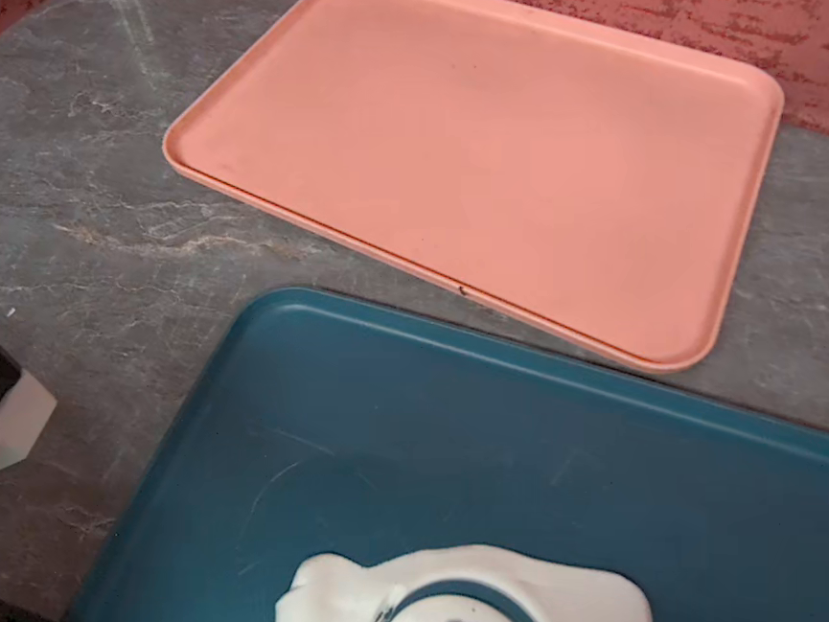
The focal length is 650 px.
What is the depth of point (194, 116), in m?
0.479
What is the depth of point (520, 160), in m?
0.442
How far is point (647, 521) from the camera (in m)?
0.302
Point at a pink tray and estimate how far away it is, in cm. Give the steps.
Location: (537, 155)
Endpoints: (219, 79), (745, 231)
Size in the image = √((745 - 219)² + (231 - 79)²) = 548 px
Actual size ≈ 38.4 cm
Depth = focal length × actual size / size in the image = 650 × 38.4 / 548 = 45.5 cm
